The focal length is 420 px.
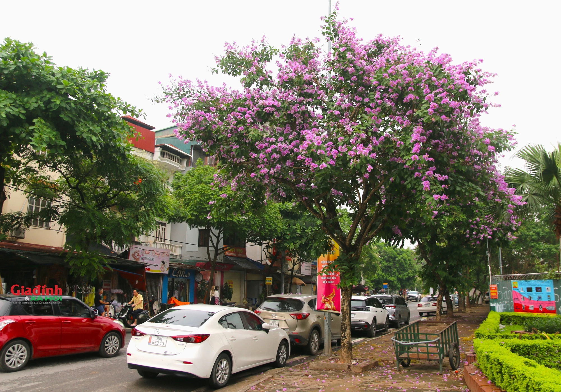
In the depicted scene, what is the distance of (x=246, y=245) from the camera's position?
117ft

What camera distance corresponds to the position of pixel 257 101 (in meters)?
9.79

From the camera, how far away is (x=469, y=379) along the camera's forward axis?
6676 millimetres

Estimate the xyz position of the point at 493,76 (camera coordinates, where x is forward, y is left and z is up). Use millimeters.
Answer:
(8812, -4431, 2491)

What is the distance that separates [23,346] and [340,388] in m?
6.23

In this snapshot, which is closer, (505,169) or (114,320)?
(114,320)

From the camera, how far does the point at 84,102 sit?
12344mm

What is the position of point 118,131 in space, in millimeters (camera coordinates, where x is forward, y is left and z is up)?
(13289, 5066, 2017)

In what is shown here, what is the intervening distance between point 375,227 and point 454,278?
1226cm

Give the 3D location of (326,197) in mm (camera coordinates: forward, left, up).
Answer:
(10172, -1113, -44)

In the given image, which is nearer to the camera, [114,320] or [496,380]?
[496,380]

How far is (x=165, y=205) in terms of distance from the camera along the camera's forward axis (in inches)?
672

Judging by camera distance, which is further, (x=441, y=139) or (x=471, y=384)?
(x=441, y=139)

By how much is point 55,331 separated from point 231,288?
22.6m

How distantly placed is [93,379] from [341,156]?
21.0 feet

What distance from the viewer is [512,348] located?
7086 millimetres

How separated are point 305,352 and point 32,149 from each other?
36.2 ft

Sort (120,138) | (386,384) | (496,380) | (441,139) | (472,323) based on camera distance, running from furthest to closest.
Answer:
(472,323)
(120,138)
(441,139)
(386,384)
(496,380)

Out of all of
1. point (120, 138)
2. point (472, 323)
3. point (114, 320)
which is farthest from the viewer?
point (472, 323)

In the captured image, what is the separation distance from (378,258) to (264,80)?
142ft

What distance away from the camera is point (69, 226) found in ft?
48.1

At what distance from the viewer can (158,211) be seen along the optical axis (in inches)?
660

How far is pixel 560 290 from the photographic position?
14.2 metres
